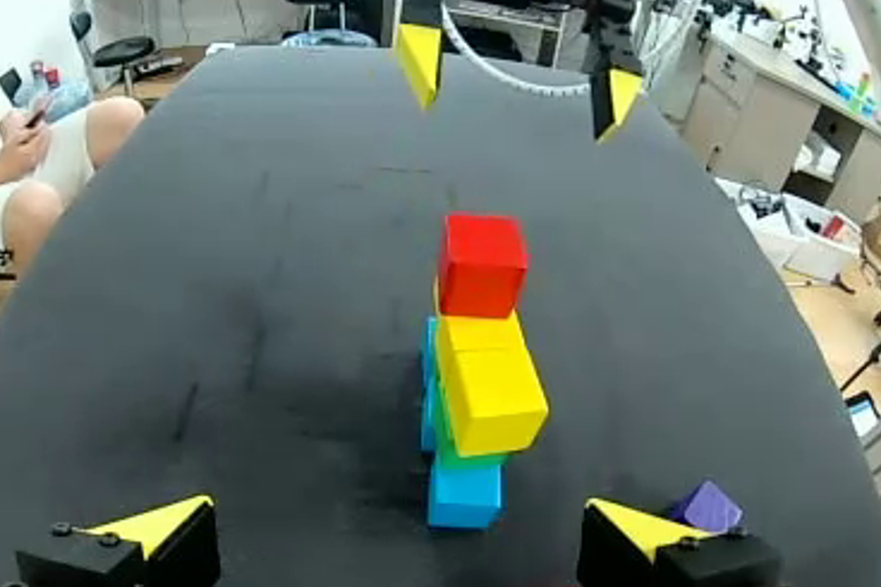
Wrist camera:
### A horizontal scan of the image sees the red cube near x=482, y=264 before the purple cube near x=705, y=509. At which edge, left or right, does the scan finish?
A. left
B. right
B. right

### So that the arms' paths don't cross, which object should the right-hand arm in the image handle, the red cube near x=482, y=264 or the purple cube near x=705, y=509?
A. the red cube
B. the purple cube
B. the purple cube

